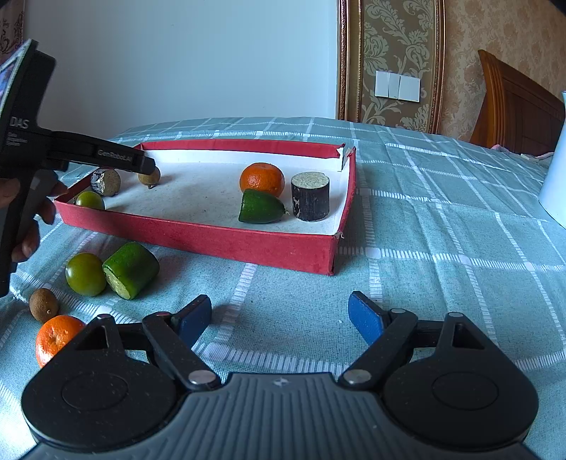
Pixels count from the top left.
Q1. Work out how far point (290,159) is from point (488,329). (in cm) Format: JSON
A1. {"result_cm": 28.7}

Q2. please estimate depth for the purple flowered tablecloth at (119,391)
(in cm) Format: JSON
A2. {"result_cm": null}

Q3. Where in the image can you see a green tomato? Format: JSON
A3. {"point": [85, 273]}

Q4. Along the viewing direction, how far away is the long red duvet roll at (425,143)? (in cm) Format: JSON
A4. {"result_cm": null}

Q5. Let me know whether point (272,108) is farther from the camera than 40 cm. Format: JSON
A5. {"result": true}

